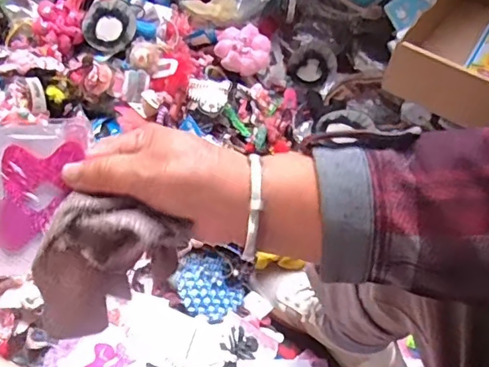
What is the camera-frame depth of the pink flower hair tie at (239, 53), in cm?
93.7
